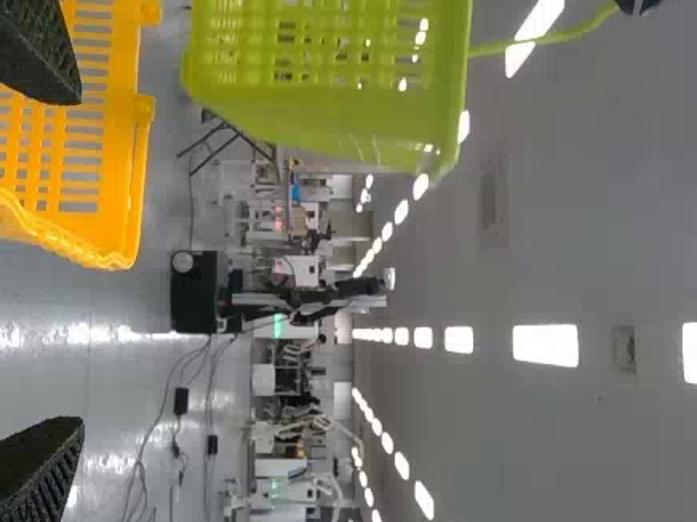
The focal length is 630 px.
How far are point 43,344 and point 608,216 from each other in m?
3.05

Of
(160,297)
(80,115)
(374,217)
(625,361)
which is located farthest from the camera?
(374,217)

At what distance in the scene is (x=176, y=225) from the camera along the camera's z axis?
15.161 ft

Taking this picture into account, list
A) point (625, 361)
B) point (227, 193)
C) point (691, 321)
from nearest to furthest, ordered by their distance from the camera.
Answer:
1. point (691, 321)
2. point (625, 361)
3. point (227, 193)

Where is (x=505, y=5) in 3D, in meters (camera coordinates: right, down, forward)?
(1.384, -2.259, 5.547)

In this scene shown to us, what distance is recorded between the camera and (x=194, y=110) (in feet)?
17.05

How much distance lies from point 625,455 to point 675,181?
1.51 metres

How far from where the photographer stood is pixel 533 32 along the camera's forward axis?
485.4 centimetres

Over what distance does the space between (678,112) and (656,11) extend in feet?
1.97

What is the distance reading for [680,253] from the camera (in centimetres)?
299.4

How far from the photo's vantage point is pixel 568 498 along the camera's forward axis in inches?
164.87

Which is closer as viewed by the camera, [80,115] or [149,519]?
[80,115]

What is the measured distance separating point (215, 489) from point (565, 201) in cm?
445.9

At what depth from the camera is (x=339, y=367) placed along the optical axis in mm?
9207

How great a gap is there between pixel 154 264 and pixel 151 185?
50.2cm

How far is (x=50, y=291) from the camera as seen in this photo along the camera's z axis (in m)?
2.44

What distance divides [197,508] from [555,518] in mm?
2967

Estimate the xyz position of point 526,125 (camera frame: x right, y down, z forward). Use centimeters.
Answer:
(142.1, -108.9, 505.8)

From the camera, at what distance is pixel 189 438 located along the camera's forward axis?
507.1 cm

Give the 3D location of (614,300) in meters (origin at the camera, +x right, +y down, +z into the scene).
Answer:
(1.509, 0.228, 3.604)

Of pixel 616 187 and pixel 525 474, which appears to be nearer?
pixel 616 187

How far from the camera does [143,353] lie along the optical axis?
377.2cm
